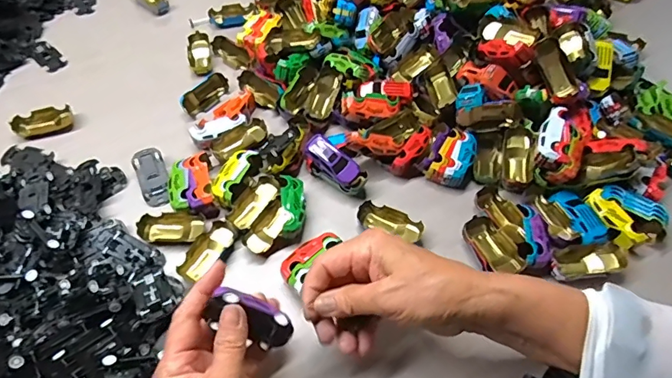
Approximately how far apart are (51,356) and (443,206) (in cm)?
36.9

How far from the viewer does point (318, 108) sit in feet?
1.772

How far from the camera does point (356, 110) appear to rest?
0.490 m

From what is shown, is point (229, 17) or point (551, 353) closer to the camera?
point (551, 353)

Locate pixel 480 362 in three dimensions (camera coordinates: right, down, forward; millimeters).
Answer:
(121, 145, 384)

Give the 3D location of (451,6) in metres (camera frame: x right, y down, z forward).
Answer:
(0.140, -0.223, 0.561)

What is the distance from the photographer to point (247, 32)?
58.7 cm

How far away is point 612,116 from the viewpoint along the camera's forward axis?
0.493 meters

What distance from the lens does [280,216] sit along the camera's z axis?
459mm

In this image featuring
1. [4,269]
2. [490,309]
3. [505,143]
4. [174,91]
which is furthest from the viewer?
[174,91]

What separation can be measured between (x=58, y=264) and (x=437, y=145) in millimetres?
391

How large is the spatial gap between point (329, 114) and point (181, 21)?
0.277 meters

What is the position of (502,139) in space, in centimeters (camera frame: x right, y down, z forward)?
(18.0, -5.4, 50.1)

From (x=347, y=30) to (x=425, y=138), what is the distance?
0.654 ft

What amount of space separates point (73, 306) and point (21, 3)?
0.484 m

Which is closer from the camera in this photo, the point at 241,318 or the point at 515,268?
the point at 241,318

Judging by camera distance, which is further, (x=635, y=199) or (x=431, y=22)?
(x=431, y=22)

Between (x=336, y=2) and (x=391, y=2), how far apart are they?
9.1 cm

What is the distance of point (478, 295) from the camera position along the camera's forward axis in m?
0.305

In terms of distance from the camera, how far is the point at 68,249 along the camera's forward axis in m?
0.415

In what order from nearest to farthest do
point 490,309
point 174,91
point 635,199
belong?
1. point 490,309
2. point 635,199
3. point 174,91

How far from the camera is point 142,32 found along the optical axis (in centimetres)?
61.8

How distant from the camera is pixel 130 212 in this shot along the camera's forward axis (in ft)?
1.492
